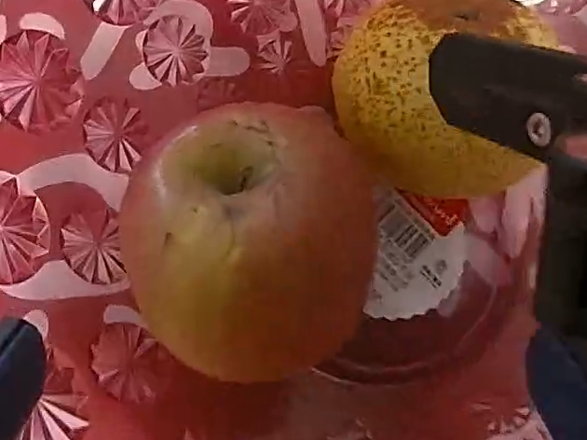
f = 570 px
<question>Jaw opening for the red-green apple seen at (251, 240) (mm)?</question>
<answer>62 millimetres.</answer>
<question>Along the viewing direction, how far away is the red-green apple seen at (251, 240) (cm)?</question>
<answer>11.9 centimetres.</answer>
